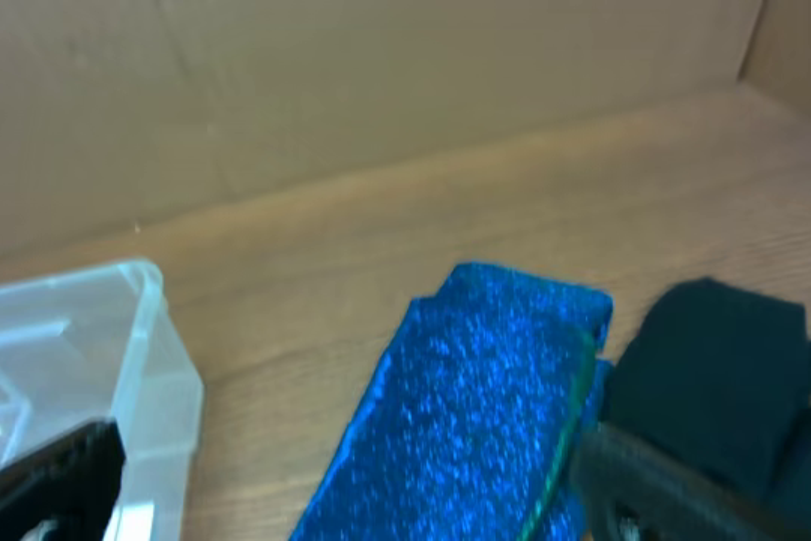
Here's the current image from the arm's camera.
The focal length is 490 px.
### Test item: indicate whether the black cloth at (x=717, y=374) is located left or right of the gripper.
Right.

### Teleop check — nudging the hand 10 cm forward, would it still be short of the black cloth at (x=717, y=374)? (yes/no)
Yes.

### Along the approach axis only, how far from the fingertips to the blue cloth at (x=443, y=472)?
15.2 cm.

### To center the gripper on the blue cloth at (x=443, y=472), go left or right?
Right.

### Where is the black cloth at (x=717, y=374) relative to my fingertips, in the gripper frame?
Right by 25.3 cm, then down by 13.3 cm, then forward by 20.2 cm.

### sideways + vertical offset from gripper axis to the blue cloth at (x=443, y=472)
Right by 5.9 cm, then down by 17.1 cm.

